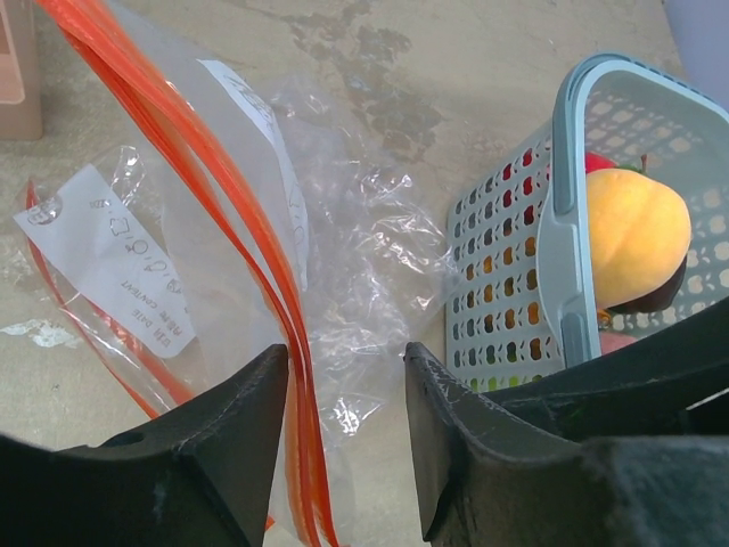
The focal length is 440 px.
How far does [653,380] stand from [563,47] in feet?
1.80

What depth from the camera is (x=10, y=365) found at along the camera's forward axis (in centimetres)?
25.6

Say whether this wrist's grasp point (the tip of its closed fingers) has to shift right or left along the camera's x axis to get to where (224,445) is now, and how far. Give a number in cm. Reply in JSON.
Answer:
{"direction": "left", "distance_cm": 1.8}

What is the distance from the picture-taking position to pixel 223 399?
0.308ft

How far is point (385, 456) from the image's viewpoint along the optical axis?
33.7 centimetres

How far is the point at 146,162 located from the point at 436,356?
267 mm

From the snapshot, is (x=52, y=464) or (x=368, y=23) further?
(x=368, y=23)

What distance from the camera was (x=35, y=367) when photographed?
261mm

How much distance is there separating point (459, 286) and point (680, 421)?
0.729ft

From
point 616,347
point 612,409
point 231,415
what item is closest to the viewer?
point 231,415

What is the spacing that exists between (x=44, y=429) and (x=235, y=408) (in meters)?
0.24

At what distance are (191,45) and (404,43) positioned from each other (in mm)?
207

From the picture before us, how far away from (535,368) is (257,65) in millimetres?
320

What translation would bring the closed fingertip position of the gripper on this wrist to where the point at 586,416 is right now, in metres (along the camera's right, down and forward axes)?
(0.083, 0.024, 0.005)

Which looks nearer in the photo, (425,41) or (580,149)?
(580,149)

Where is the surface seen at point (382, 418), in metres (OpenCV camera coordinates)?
(0.009, 0.109, 0.343)

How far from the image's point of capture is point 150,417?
11.01 inches

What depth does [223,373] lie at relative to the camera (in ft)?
0.97

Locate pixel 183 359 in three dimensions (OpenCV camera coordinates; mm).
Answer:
(-124, 55, 294)

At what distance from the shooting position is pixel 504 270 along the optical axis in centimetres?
30.9

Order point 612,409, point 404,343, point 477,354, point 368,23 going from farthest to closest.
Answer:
point 368,23
point 404,343
point 477,354
point 612,409

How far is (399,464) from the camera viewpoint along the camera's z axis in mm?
340

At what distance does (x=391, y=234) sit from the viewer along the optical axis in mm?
378

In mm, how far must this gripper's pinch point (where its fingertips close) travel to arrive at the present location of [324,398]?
191

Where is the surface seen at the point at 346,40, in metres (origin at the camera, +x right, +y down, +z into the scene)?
(-0.022, -0.223, 0.415)

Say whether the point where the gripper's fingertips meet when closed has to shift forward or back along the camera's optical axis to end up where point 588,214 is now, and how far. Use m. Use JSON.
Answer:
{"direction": "forward", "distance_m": 0.104}
